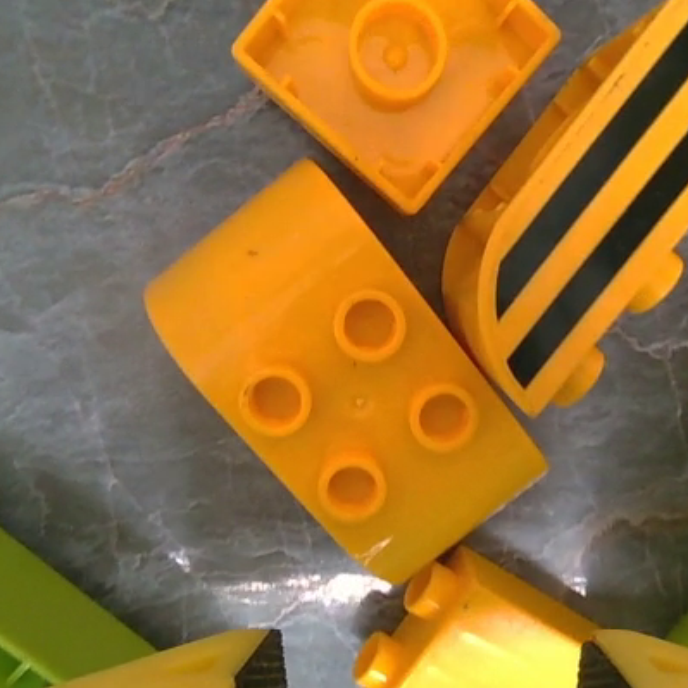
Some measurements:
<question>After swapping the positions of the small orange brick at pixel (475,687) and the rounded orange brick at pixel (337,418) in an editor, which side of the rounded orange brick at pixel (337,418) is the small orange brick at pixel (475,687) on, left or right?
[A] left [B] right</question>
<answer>A</answer>
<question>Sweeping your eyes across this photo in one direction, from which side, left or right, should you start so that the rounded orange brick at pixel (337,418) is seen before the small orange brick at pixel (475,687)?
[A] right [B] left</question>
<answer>B</answer>
